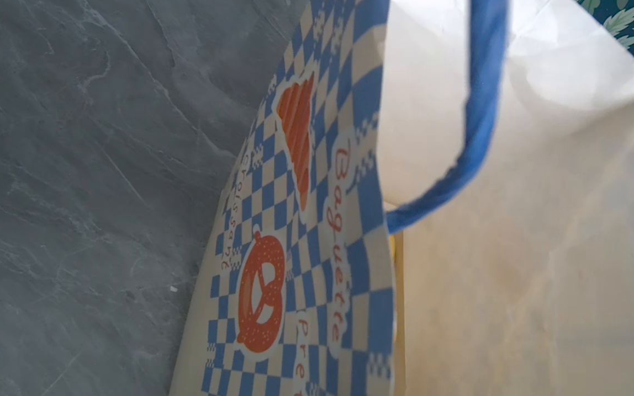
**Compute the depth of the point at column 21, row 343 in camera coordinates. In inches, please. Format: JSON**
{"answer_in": 10.6}

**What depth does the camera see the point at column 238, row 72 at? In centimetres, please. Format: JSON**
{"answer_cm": 39.8}

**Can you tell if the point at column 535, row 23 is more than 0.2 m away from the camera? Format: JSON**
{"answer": false}

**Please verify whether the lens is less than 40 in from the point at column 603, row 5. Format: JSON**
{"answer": true}

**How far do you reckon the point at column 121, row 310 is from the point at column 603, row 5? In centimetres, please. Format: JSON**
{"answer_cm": 72.4}

